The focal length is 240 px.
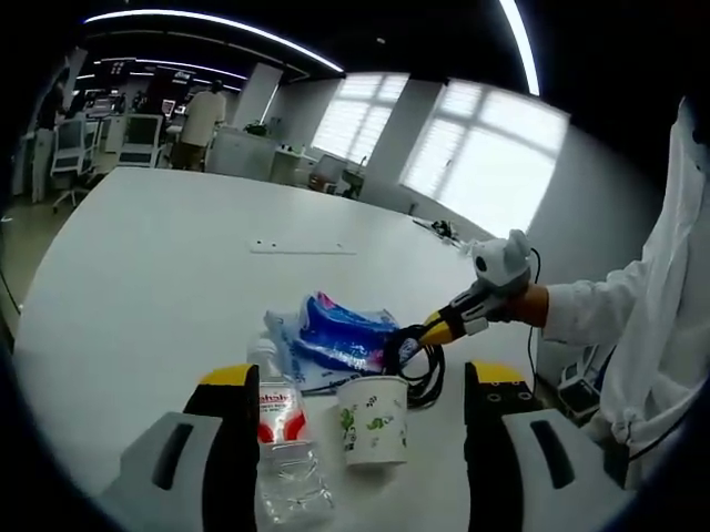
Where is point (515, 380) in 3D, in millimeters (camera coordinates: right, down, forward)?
(70, 53, 80)

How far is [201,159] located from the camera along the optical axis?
77.16 inches

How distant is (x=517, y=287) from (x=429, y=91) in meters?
3.407

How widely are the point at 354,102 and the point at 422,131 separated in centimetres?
169.3

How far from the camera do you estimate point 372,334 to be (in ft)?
0.978

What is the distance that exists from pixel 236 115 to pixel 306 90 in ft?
5.844

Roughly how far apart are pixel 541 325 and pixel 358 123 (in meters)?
4.023

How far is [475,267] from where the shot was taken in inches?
12.16

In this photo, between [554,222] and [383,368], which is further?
[554,222]

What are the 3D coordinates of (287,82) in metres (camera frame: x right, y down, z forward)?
(-1.994, -4.889, 4.676)

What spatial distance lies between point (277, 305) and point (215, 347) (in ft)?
0.404

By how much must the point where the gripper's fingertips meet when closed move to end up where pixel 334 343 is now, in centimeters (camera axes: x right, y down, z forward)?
(-3.1, 4.8, 15.4)

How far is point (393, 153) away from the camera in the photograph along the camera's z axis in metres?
2.983

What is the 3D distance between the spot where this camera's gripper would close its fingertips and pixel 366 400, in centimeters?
8.8

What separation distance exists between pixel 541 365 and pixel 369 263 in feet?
8.254

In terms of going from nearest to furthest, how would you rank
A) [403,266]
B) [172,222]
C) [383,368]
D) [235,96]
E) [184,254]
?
[383,368], [184,254], [172,222], [403,266], [235,96]

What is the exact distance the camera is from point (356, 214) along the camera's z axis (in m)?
1.054

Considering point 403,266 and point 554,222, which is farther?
point 554,222

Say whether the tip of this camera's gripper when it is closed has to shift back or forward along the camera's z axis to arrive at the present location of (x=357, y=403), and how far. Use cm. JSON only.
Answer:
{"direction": "forward", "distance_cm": 5.4}

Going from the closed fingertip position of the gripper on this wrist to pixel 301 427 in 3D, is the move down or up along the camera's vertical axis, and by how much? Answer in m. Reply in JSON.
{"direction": "down", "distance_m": 0.070}

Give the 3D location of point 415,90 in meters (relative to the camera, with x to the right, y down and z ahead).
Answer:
(0.783, -2.535, 2.666)

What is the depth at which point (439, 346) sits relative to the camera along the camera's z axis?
0.323 m

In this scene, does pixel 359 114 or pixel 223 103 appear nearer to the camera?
pixel 223 103

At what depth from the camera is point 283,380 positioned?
0.170 meters

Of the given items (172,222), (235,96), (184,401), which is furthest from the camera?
(235,96)

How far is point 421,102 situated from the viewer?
2.631 m

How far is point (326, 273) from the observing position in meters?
0.472
